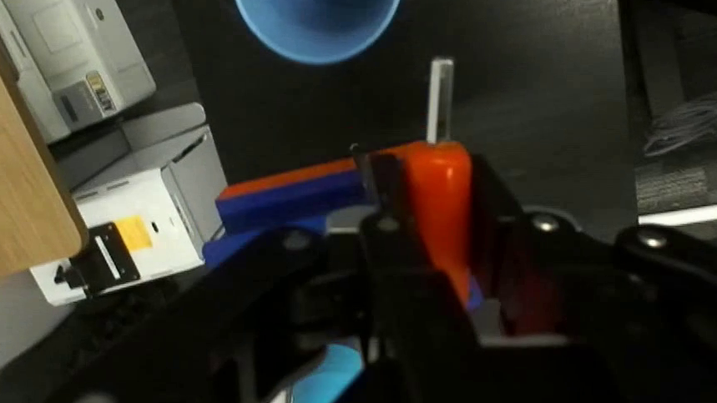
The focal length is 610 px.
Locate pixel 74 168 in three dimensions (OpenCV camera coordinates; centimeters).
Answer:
(-61.9, -7.3, 130.1)

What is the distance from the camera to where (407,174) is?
16.2 cm

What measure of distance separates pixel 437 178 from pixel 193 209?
1053mm

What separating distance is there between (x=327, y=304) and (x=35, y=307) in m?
1.558

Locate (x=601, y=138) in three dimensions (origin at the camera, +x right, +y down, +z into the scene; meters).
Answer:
(0.187, -0.049, 0.477)

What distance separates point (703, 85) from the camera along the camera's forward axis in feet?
4.661

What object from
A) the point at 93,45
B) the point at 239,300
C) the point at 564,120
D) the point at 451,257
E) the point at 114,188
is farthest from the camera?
the point at 93,45

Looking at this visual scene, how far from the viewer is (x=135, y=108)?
1.803 meters

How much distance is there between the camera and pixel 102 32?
5.246 feet

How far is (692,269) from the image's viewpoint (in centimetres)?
11.8

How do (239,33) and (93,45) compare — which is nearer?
(239,33)

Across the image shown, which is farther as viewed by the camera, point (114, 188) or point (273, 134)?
point (114, 188)

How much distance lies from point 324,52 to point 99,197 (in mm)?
913

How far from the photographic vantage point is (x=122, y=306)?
141.0 cm

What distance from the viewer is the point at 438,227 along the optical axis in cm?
16.3

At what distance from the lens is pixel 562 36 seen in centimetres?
45.5

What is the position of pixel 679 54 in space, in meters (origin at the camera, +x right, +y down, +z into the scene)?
(0.729, -0.336, 1.406)

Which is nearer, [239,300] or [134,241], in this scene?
[239,300]

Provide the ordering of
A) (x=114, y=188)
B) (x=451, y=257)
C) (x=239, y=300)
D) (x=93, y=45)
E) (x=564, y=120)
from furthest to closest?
(x=93, y=45) > (x=114, y=188) > (x=564, y=120) > (x=451, y=257) > (x=239, y=300)

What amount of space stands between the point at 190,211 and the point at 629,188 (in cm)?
85.0

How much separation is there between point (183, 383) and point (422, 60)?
417 mm

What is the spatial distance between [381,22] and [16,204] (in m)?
0.859

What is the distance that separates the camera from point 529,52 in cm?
46.3
